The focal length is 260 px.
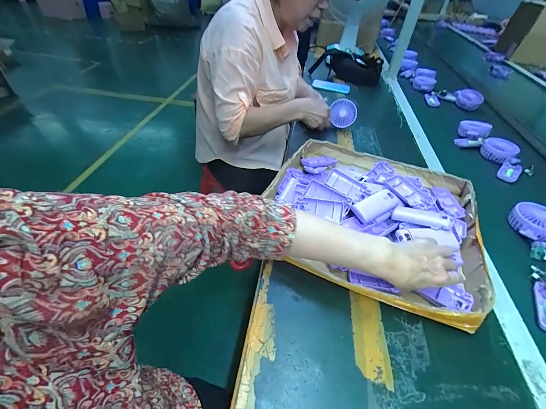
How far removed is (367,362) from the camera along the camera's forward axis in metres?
0.378

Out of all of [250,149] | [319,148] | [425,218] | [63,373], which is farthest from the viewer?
[250,149]

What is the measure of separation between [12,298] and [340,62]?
4.915ft

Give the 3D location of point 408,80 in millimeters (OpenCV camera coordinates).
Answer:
(720, -659, 1409)

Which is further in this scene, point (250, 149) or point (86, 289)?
point (250, 149)

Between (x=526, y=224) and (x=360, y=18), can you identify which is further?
(x=360, y=18)

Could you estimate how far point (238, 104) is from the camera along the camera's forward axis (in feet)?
2.361

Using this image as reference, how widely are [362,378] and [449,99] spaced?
124.3cm

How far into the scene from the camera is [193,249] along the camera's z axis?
263 millimetres

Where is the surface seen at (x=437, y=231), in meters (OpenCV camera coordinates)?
(0.279, 0.046, 0.448)

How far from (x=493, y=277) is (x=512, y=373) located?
0.168 metres

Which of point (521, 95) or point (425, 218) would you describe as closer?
point (425, 218)

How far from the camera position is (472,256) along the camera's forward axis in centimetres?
48.2

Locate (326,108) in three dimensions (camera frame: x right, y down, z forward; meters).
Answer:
(0.170, -0.304, 0.841)

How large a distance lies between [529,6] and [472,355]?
2513 mm

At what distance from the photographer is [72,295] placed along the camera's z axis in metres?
0.177

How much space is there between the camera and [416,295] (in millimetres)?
442

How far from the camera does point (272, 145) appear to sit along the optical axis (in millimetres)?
1038

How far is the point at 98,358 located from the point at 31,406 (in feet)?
0.145

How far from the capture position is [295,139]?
0.911 m

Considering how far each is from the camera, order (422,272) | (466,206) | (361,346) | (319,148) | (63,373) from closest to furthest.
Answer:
1. (63,373)
2. (422,272)
3. (361,346)
4. (466,206)
5. (319,148)

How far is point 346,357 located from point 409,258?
169mm

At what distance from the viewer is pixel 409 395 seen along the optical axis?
35.4cm
